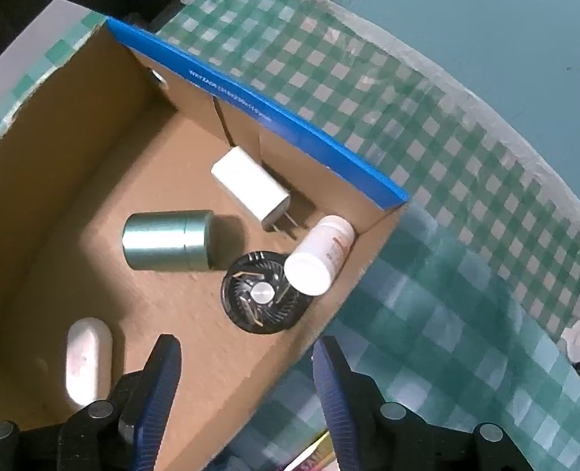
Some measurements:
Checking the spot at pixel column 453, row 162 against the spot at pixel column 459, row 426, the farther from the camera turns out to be the spot at pixel column 453, row 162.
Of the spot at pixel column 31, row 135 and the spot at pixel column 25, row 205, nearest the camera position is the spot at pixel column 31, row 135.
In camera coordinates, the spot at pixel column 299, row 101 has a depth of 679 mm.
